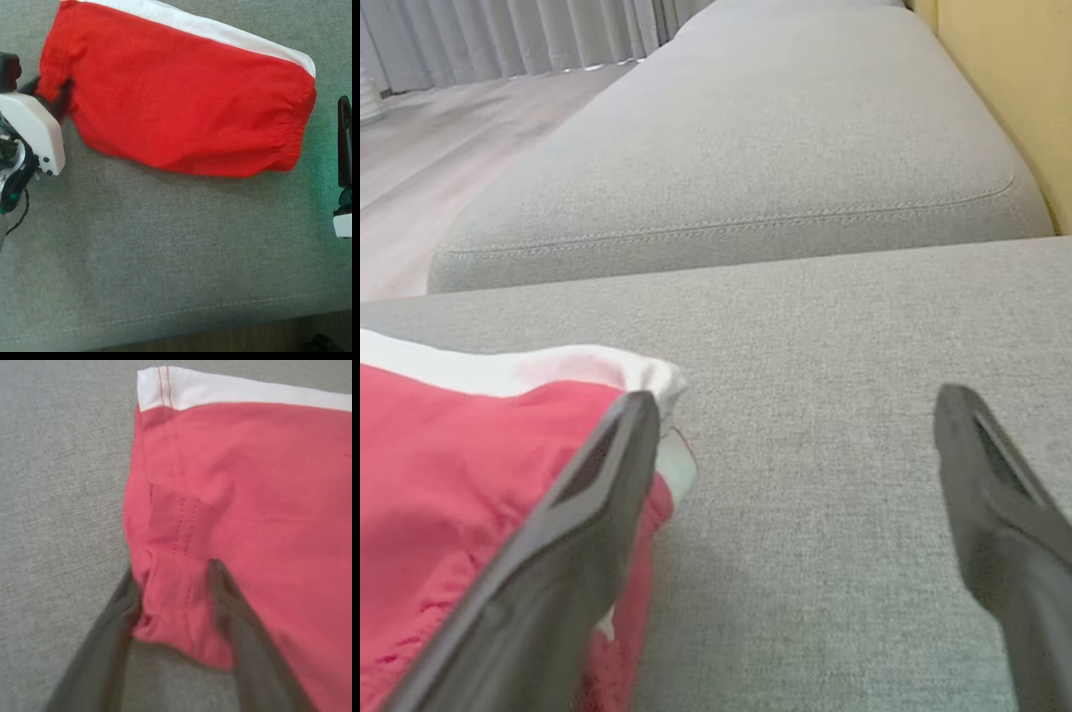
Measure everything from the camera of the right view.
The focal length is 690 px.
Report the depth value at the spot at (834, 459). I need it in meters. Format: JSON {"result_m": 0.219}
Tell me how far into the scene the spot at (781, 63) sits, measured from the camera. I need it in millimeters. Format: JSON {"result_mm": 901}
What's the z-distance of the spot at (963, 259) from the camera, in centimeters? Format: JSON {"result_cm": 34.3}
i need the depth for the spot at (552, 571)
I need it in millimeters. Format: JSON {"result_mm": 78}
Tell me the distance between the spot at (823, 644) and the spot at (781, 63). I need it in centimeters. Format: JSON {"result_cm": 86.8}
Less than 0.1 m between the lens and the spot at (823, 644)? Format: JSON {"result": false}
